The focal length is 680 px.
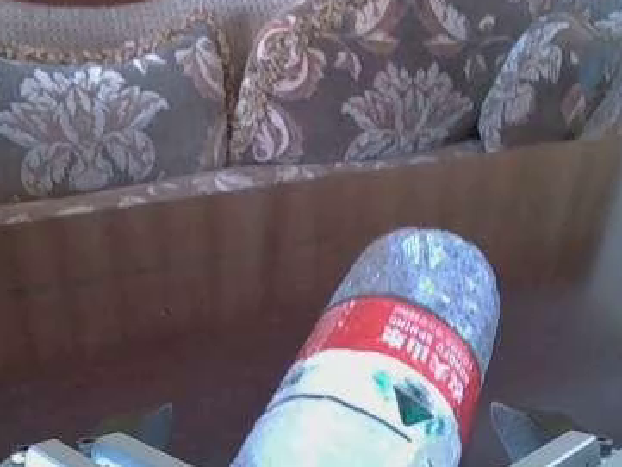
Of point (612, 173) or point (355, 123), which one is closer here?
point (612, 173)

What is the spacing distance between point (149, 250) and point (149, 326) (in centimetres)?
6.4

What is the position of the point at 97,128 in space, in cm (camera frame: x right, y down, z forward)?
(-39.7, -19.5, 126.0)

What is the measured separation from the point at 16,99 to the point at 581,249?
1.094 metres

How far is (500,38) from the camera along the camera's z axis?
1450 millimetres

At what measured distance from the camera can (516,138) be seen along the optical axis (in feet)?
4.358

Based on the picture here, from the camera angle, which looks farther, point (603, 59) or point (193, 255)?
point (603, 59)

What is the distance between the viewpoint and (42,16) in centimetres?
136.9

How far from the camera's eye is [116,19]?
4.594 feet

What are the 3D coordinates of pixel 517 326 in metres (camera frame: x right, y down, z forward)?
(0.097, 0.044, 0.320)

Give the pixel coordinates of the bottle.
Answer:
[393,354]

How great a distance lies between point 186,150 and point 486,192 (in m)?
0.983

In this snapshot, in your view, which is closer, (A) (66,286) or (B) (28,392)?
(B) (28,392)

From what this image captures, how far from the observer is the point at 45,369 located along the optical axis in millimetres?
290

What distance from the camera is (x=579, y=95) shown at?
1228 millimetres

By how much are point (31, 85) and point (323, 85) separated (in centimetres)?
54.3

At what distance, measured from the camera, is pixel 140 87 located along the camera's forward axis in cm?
129.1

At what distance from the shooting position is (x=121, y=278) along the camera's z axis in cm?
34.8
